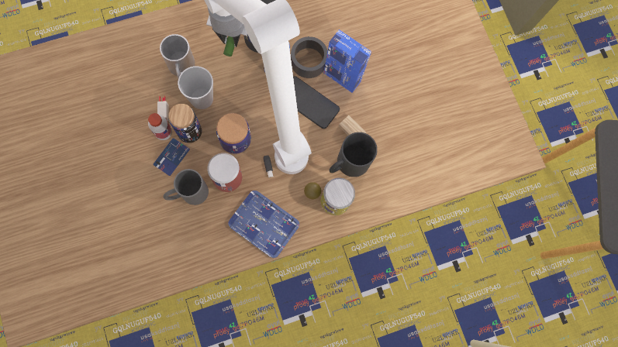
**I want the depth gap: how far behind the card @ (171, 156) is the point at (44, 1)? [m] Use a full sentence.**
The point at (44, 1) is more remote from the camera than the card @ (171, 156) by 0.94 meters.

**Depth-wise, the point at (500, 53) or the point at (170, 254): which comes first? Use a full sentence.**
For the point at (500, 53) versus the point at (170, 254), closer to the camera is the point at (170, 254).

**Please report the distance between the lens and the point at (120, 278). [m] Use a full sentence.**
The distance between the lens and the point at (120, 278) is 1.35 meters.

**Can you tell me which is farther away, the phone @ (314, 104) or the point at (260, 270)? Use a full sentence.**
Of the phone @ (314, 104) and the point at (260, 270), the more distant from the viewpoint is the point at (260, 270).

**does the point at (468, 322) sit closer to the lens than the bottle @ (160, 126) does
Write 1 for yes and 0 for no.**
0

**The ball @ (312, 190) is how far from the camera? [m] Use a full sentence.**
The distance between the lens and the ball @ (312, 190) is 1.38 meters.

